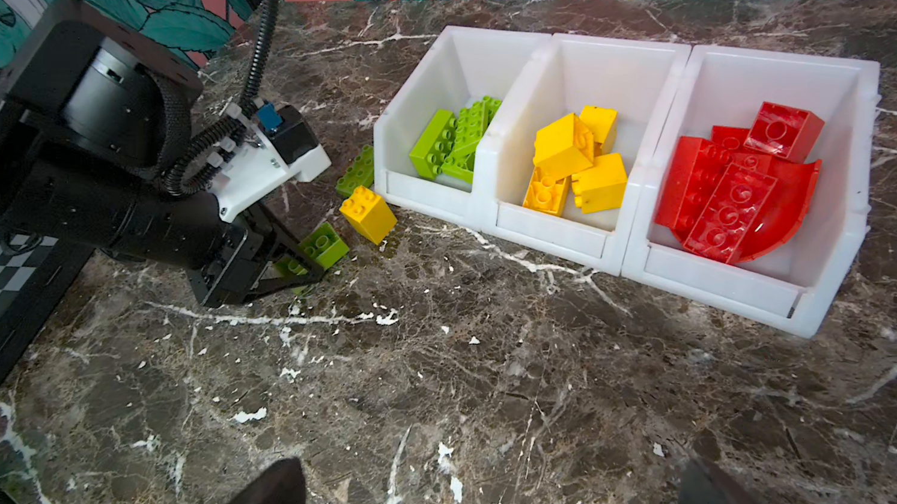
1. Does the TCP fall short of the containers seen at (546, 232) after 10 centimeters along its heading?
Yes.
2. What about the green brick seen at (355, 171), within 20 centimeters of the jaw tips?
No.
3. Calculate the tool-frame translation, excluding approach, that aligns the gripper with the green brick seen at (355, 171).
Move 14.3 centimeters to the left and 4.2 centimeters down.
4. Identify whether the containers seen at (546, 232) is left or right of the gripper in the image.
Right, that's it.
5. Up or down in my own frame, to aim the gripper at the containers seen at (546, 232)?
In the end effector's frame, the vertical direction toward the containers seen at (546, 232) is down.
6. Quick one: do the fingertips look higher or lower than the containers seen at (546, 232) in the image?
The fingertips are lower in the image.
